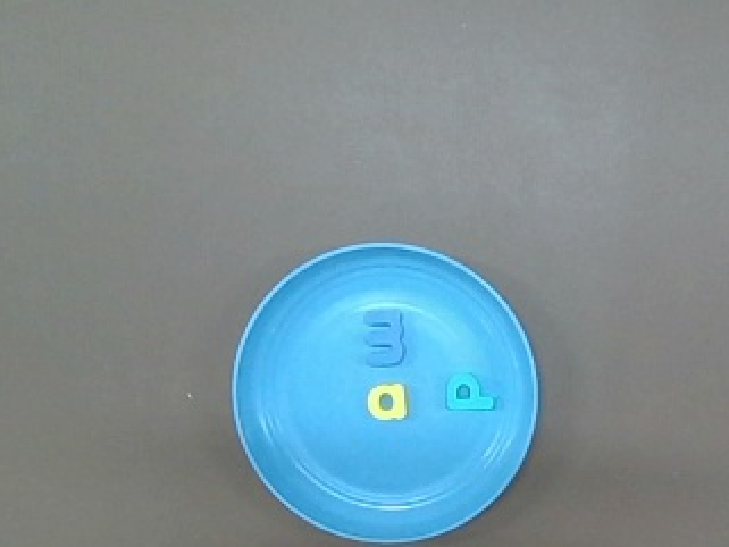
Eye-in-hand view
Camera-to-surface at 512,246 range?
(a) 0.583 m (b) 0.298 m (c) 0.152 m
a

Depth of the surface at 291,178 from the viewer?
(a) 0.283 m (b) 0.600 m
b

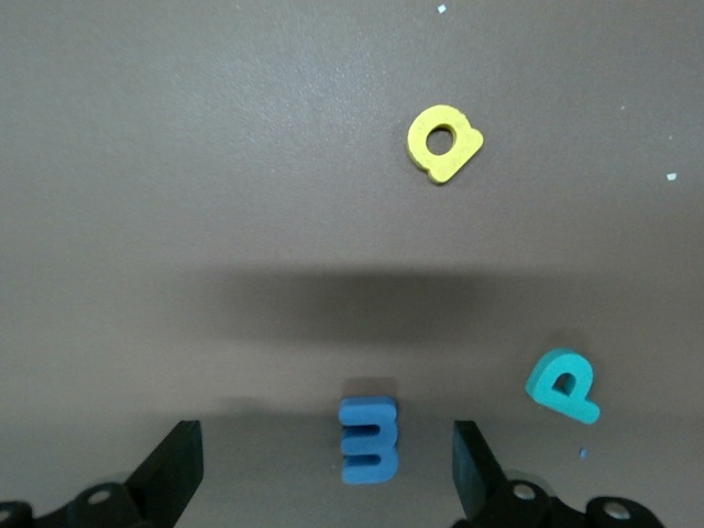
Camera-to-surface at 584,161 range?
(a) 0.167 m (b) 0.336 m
a

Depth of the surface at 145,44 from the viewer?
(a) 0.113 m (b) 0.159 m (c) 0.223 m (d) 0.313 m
b

